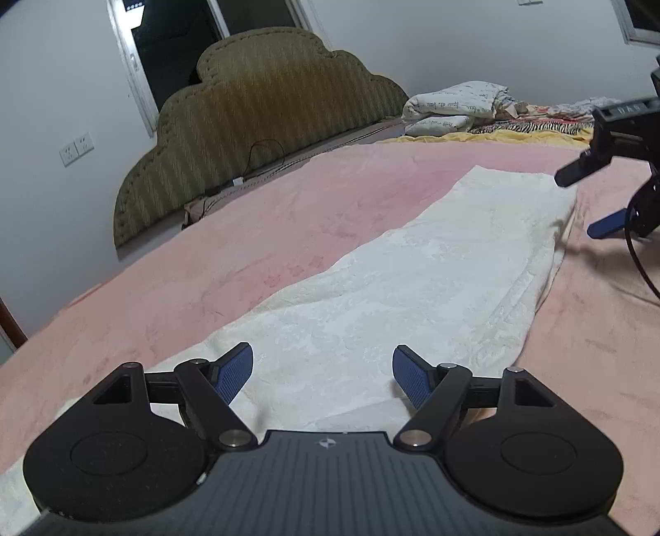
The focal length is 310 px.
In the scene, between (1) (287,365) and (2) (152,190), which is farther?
(2) (152,190)

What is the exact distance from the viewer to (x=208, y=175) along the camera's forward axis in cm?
150.9

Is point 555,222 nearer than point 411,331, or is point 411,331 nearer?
point 411,331

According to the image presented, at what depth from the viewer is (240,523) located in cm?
3.9

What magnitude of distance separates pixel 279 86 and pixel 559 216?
1.804 m

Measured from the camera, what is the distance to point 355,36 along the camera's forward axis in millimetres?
1773

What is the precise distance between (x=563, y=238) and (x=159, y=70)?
76.47 inches

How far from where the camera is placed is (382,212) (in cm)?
42.4

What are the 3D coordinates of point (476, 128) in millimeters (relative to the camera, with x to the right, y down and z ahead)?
(514, -517, 889)

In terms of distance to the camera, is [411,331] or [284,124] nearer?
[411,331]

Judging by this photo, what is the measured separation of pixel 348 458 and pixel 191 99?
1.778 metres

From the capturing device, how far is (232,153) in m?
1.556

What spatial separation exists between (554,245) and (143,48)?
202.8cm

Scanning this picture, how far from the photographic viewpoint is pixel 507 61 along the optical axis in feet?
4.373

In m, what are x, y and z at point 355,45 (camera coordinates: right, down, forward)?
(0.210, -1.703, 1.803)

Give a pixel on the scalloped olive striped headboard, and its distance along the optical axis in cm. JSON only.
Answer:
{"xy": [255, 107], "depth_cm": 155.1}

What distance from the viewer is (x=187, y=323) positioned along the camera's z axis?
0.339 m

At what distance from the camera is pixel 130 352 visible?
0.322 meters
